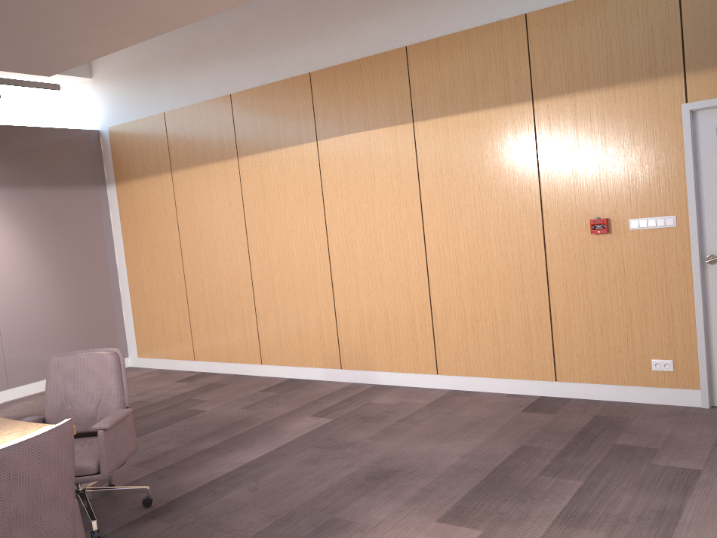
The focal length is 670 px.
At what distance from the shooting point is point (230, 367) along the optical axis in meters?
7.58

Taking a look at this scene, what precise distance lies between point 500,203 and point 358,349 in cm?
203

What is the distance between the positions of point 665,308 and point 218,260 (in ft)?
15.2

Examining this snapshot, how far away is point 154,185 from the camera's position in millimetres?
7955

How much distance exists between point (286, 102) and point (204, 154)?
1.30 meters

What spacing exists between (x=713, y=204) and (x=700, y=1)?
1.37m

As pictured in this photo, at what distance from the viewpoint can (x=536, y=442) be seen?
4441 millimetres

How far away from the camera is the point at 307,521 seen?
3629mm

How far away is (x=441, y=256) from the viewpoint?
19.2ft

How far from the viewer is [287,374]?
709cm

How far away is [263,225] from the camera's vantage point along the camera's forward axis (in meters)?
7.02

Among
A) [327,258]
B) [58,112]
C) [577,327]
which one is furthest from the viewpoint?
[58,112]

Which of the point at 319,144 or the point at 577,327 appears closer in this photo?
the point at 577,327

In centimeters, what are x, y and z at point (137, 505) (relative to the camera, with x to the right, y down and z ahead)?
(-134, 144, 408)

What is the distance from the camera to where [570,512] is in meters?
3.40

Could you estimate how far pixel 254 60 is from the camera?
6826mm

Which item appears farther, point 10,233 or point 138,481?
point 10,233

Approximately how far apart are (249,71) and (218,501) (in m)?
4.47

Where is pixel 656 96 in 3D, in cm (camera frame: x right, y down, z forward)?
(210, -122, 471)

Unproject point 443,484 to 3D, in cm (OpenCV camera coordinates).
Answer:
(50, 126, 393)

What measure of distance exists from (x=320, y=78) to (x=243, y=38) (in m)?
1.12

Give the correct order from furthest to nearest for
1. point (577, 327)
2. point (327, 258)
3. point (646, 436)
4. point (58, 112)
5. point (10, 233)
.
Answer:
point (58, 112)
point (10, 233)
point (327, 258)
point (577, 327)
point (646, 436)

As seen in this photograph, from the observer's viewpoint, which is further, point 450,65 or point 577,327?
point 450,65
